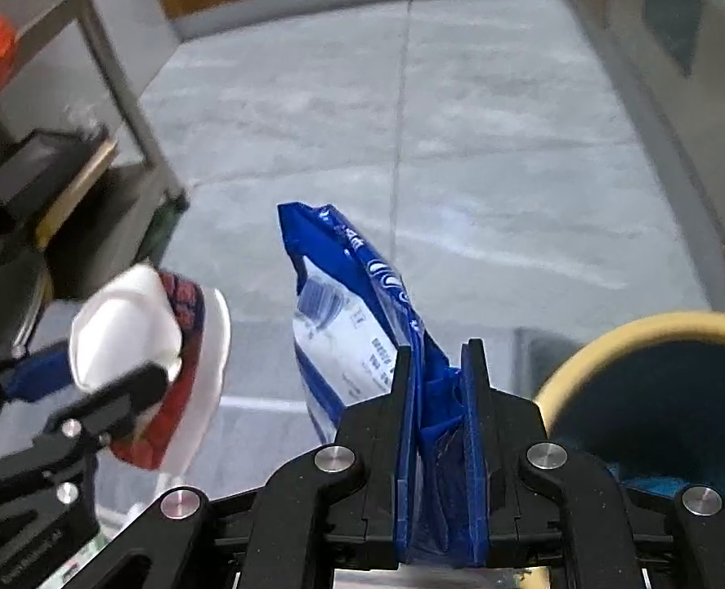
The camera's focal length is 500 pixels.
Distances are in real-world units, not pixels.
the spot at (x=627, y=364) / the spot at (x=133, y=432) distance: 31.0 centimeters.
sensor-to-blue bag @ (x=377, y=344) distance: 16.6 centimeters.
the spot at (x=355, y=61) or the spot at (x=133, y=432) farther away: The spot at (x=355, y=61).
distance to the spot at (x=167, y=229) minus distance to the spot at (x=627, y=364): 57.0 centimeters.
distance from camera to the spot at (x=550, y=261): 67.2 centimeters.
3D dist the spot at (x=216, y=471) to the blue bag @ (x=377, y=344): 25.5 centimeters.
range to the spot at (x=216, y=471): 35.8 centimeters.
